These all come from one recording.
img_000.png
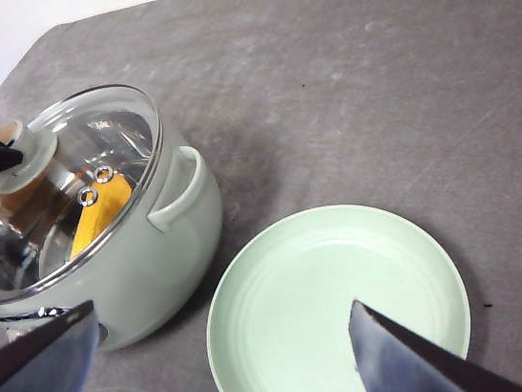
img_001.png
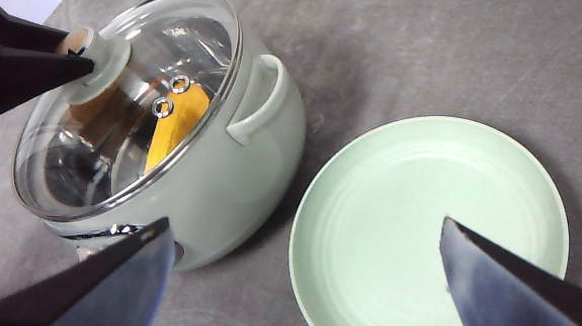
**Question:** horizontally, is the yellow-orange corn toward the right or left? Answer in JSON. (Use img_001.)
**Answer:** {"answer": "left"}

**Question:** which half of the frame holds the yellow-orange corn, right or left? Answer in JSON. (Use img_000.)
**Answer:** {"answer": "left"}

